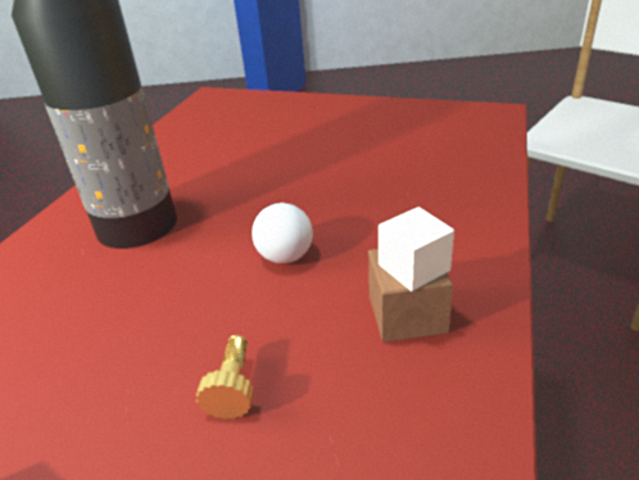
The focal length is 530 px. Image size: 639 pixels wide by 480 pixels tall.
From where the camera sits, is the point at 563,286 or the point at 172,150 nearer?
the point at 172,150

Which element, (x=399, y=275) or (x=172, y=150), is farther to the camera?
(x=172, y=150)

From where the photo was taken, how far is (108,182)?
20.44 inches

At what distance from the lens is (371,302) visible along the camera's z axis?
18.53 inches

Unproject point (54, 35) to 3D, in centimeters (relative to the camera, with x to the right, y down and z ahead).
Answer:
(-21.6, -16.7, 43.6)

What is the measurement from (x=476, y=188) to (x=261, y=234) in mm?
271

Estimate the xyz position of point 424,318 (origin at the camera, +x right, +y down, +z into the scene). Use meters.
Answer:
(0.084, 0.063, 0.424)

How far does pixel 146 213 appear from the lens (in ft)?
1.816

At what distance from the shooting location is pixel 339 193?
62.7 cm

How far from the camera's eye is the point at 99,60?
45.9 centimetres

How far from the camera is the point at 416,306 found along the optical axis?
0.415 m

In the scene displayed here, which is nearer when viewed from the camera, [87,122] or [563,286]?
[87,122]

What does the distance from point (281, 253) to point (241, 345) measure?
11.2 cm

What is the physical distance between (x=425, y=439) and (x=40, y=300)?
372mm

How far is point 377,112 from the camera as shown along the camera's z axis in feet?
2.652

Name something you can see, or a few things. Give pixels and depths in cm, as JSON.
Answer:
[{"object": "ball", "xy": [282, 232], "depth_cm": 49.0}, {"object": "bolt", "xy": [227, 384], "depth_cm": 36.9}, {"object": "block", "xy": [407, 304], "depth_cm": 41.3}]

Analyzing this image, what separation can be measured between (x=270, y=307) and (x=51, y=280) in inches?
8.91

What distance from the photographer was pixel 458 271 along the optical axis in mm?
500
